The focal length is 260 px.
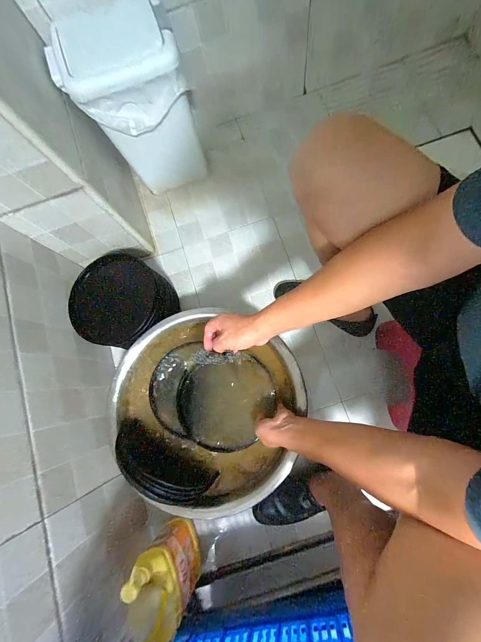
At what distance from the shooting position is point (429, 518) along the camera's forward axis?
26.6 centimetres

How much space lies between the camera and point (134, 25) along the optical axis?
0.683 metres

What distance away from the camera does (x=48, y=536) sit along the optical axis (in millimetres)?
463

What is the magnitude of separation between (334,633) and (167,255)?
96.9 cm

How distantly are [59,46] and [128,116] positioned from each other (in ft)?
0.510

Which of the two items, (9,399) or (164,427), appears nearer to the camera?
(9,399)

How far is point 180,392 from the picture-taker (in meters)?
0.645

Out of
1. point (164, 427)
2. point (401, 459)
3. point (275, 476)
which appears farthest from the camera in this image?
point (164, 427)

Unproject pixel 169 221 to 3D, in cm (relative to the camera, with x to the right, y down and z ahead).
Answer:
(-21.4, -30.6, 87.9)

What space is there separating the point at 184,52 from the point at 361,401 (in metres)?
1.083

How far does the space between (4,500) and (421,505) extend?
1.989 feet

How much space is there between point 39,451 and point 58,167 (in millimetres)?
539

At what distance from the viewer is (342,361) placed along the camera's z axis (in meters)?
0.727

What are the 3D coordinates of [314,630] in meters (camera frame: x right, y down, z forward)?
(0.135, 0.554, 0.425)

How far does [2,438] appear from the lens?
484 mm

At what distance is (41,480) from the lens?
0.494m

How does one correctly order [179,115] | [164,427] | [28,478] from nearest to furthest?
[28,478]
[164,427]
[179,115]

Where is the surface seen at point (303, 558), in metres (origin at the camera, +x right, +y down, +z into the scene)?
(0.157, 0.576, 0.589)

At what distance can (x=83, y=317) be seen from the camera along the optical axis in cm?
69.8

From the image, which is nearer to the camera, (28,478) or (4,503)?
(4,503)

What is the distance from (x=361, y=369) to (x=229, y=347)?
43.6 centimetres

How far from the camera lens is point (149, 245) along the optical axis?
0.874 m

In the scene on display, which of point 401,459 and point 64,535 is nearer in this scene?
point 401,459
